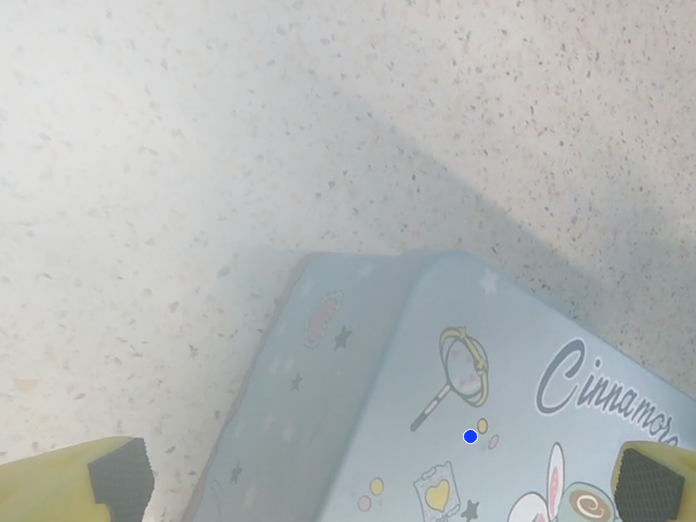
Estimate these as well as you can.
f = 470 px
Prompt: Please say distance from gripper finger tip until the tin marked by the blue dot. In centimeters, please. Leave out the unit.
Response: 3

